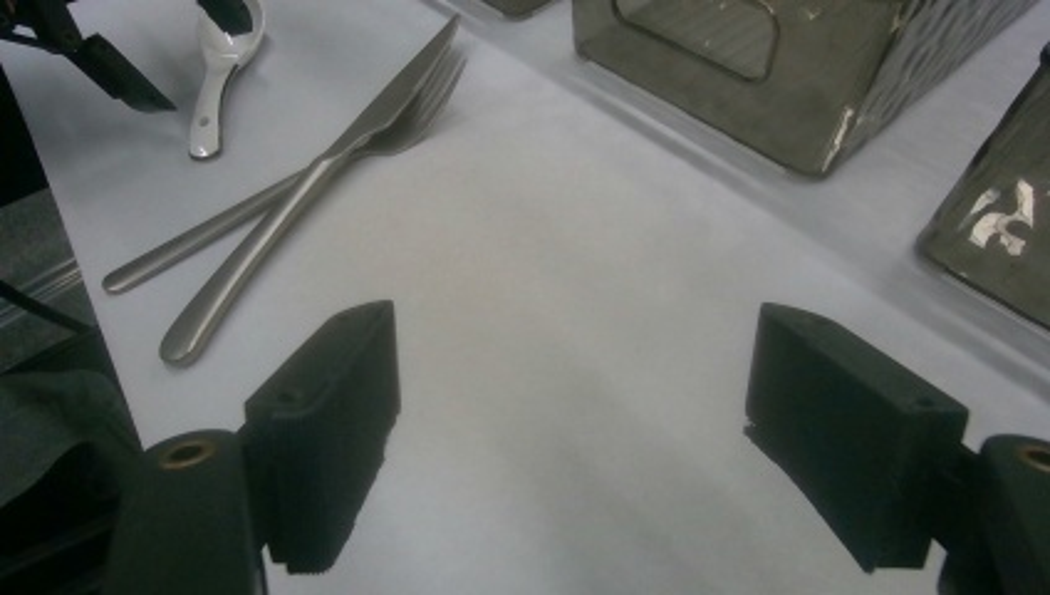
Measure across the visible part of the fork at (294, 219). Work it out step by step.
Actual span ≈ 19.7 cm
Opposite edges: (161, 354), (457, 57)
Apparent span = sqrt((457 - 161)^2 + (354 - 57)^2) = 419 px
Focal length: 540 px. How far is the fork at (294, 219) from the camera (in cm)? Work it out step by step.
Depth = focal length * actual span / apparent span = 540 * 19.7 / 419 = 25.4 cm
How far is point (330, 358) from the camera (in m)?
0.077
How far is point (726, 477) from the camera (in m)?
0.162
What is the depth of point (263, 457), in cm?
6.5
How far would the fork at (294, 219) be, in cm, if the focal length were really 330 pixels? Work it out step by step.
Depth = focal length * actual span / apparent span = 330 * 19.7 / 419 = 15.5 cm
